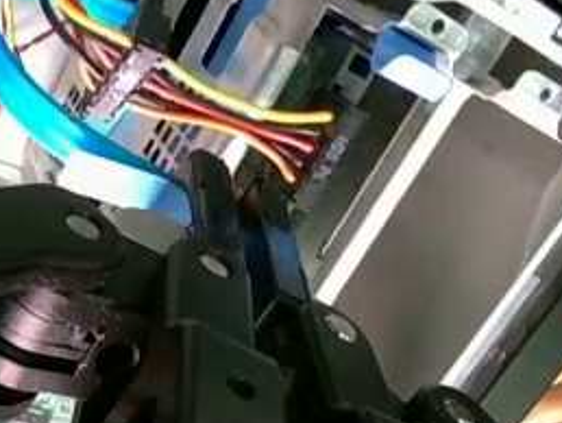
Question: Could you estimate how much farther the point at (406, 153) is from the camera than the point at (238, 238)?
Answer: ~6.2 centimetres

Question: Distance of the point at (249, 147) from the lens?
Answer: ~19.3 centimetres

Question: Which one is closer to the lens, the point at (282, 282) or the point at (547, 158), in this image?
Answer: the point at (282, 282)

